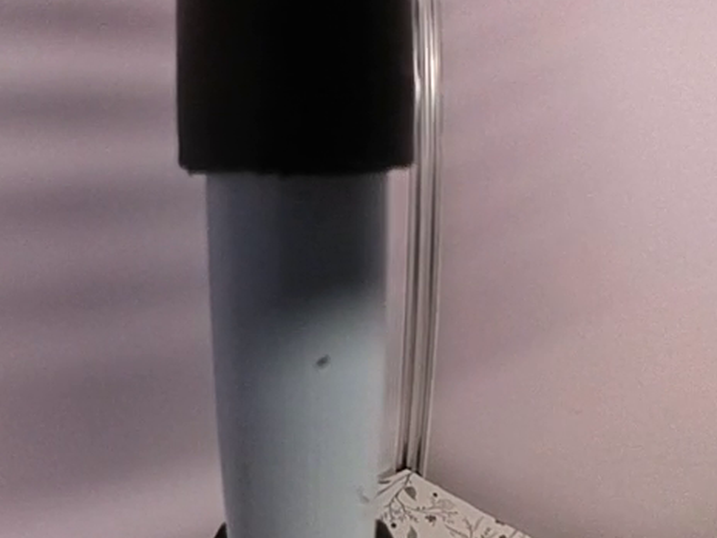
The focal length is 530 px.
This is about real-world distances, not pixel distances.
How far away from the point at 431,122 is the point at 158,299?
15.92 inches

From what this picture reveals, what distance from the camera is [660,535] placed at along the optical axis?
0.46 meters

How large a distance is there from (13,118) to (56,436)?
0.29 m

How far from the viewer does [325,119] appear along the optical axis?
0.04 metres

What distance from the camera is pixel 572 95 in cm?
51.9

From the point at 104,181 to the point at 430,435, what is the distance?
1.813 ft

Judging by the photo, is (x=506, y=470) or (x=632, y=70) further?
(x=506, y=470)

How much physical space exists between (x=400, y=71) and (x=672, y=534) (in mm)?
611

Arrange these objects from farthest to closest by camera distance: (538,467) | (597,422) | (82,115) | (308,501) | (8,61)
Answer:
(538,467), (597,422), (82,115), (8,61), (308,501)

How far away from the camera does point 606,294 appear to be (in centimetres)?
51.6

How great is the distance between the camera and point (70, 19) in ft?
1.23

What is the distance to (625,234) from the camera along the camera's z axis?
1.621 feet

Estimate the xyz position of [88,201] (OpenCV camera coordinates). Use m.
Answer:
(-0.234, -0.060, 0.416)

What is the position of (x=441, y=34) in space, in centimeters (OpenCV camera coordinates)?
(11.4, -30.7, 64.5)

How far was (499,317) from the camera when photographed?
628 mm

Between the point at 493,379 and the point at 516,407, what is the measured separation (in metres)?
0.05

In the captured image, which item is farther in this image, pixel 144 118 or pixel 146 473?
pixel 146 473

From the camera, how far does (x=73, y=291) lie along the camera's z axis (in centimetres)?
41.7

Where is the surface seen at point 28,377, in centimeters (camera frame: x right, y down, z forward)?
(-28.9, 9.7, 39.5)

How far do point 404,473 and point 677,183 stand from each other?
509mm

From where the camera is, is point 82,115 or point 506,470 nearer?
point 82,115

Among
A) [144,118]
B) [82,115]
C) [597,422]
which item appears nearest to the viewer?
[82,115]

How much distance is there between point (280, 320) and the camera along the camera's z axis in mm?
45
